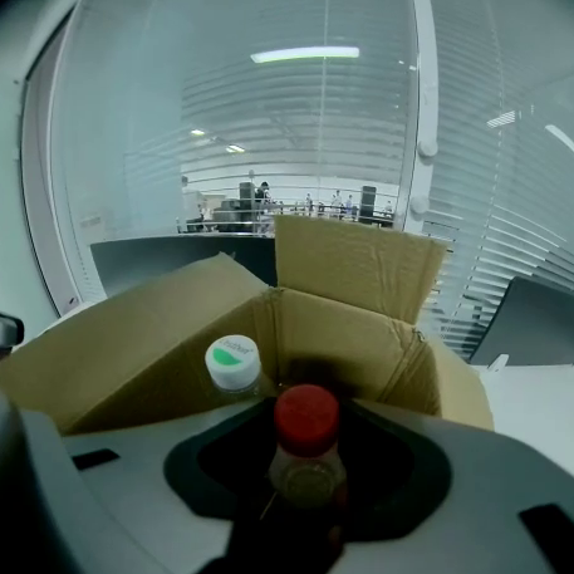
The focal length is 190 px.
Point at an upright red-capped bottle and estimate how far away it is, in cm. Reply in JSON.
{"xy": [307, 445], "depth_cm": 8.2}
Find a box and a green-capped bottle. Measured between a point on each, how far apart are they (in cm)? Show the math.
Box: at (142, 342), depth: about 12.6 cm
Green-capped bottle: at (231, 366), depth: about 10.4 cm
Difference across the image: about 9.1 cm
Depth difference = 12.6 - 10.4 = 2.2 cm
Total distance = sqrt(difference across the image^2 + depth difference^2) = sqrt(9.1^2 + 2.2^2) = 9.4 cm
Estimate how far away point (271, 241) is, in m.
0.320
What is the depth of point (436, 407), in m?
0.109
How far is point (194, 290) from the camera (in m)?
0.189
